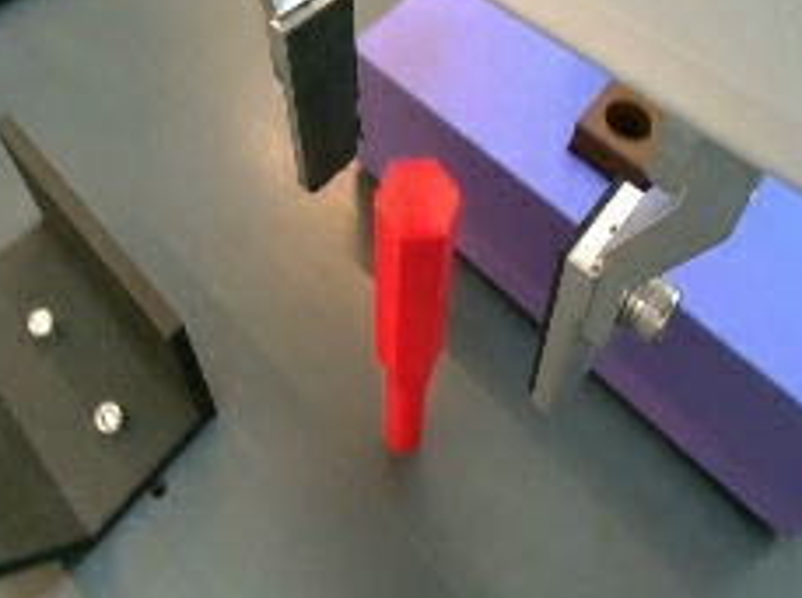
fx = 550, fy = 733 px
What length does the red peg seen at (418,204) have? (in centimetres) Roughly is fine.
9 centimetres
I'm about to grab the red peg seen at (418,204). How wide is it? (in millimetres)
21 millimetres
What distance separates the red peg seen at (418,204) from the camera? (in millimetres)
140 millimetres
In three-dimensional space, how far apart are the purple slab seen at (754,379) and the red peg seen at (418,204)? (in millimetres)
125 millimetres
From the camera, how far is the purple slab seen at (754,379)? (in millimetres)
180 millimetres
